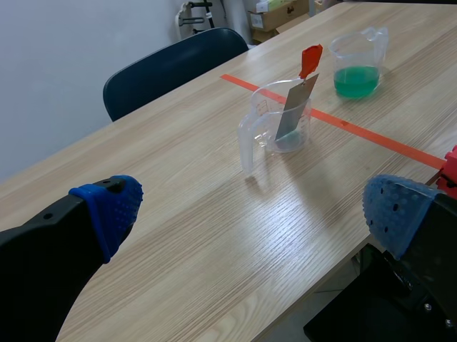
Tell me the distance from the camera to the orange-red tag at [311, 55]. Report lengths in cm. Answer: 31.2
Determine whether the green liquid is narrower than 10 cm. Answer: Yes
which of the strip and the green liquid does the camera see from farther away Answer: green liquid
